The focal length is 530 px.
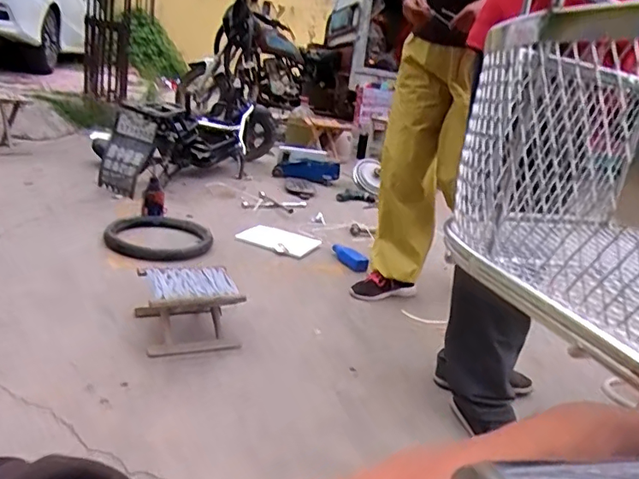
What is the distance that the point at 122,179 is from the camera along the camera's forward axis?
2315 mm

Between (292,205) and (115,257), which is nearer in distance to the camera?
(115,257)

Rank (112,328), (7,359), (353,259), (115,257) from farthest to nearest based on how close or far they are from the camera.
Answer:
(353,259)
(115,257)
(112,328)
(7,359)

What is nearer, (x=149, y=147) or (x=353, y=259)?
(x=353, y=259)

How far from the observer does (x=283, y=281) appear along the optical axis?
66.23 inches

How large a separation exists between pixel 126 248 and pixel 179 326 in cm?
40.0

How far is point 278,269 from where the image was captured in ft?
5.933

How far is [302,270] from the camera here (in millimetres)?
1838

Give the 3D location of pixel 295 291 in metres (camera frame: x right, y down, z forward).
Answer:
(-0.074, 0.160, 1.633)

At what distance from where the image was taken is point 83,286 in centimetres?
157.6

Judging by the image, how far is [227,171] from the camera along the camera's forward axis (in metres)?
2.874

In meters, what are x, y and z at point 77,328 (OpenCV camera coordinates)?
(-0.599, 0.221, 1.307)

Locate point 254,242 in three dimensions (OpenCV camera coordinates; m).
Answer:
(-0.249, 0.011, 2.020)

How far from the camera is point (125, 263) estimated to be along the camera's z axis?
1.656m

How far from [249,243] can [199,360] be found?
773mm

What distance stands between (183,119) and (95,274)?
1089mm

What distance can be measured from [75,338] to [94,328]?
2.85 inches

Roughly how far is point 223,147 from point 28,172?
916 mm

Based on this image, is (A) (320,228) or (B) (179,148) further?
(B) (179,148)

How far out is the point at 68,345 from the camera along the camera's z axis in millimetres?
1204

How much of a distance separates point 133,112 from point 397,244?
1329mm

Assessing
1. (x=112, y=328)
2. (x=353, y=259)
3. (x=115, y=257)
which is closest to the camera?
(x=112, y=328)

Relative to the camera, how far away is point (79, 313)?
56.49 inches
